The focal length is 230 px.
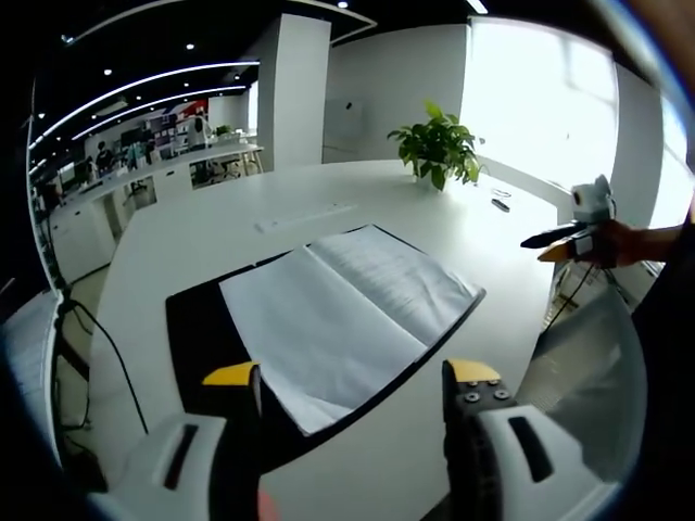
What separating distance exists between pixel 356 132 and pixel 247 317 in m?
3.302

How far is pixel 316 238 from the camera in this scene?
49.7 centimetres

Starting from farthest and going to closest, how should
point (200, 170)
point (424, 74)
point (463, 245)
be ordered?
1. point (200, 170)
2. point (424, 74)
3. point (463, 245)

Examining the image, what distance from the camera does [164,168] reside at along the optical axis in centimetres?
150.3

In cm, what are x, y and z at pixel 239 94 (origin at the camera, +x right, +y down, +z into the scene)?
(-337.7, -505.5, 499.7)

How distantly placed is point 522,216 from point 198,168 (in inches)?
186.59

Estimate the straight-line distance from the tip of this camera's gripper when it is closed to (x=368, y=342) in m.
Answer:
0.168

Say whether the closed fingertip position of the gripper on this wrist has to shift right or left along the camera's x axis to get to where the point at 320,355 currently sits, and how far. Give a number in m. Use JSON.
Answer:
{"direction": "left", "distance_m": 0.039}

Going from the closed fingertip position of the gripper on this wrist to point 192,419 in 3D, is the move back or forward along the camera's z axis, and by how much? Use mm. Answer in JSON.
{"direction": "back", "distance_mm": 68}

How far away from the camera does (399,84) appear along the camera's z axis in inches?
88.52

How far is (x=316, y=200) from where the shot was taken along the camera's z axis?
69.9cm

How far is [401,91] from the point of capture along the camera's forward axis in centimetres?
228.3

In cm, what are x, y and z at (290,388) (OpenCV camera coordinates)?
(-6.7, 14.2, 22.1)

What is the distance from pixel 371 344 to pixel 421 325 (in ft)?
0.255

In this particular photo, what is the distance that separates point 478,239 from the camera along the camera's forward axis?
1.814ft

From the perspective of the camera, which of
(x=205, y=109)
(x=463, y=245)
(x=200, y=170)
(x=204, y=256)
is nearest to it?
(x=204, y=256)

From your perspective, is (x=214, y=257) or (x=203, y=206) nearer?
(x=214, y=257)

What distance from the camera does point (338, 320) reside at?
0.998 feet

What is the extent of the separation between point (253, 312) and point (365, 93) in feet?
11.129

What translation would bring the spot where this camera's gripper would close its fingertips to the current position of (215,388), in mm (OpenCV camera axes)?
(-59, -6, -44)

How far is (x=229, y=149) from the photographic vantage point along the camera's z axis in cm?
211.3

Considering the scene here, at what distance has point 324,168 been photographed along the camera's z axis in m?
1.096

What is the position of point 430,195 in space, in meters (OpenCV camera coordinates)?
(0.313, -0.254, 0.832)

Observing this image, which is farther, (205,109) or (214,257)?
(205,109)

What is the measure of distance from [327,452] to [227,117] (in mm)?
7666

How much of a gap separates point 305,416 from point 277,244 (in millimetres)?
353

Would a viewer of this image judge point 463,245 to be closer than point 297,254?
No
